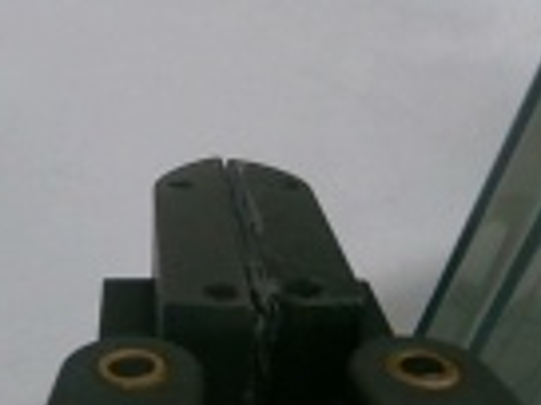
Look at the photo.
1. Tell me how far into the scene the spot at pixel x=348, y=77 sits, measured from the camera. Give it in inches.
10.5 in.
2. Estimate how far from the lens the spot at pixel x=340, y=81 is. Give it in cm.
26.3 cm.
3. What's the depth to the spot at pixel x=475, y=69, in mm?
320 mm.
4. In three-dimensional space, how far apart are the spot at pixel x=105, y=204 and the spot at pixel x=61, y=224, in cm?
1.3 cm.
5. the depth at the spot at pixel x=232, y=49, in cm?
23.8 cm.
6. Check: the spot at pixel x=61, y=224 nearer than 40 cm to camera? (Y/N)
Y.
